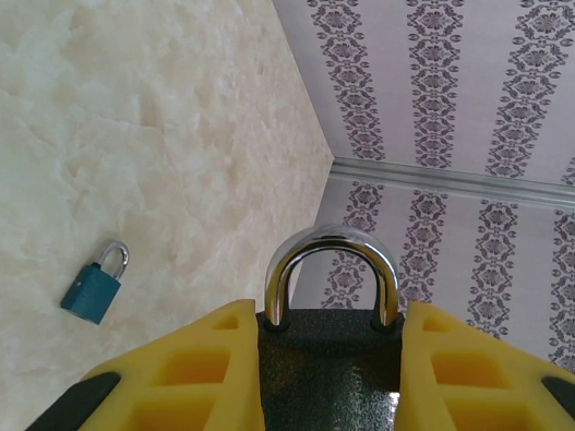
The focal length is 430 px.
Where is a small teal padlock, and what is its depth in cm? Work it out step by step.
Location: (88, 297)
Endpoints: (78, 315), (120, 241)
Apparent span = √((120 − 78)² + (315 − 241)²) = 85 px
Real span ≈ 6.2 cm
Distance = focal length × real span ÷ apparent span = 430 × 6.2 ÷ 85 = 31.4 cm
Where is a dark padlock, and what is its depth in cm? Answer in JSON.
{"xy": [328, 360], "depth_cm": 8.5}
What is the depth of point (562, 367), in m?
0.692
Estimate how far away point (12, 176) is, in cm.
26.5
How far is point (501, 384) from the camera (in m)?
0.066
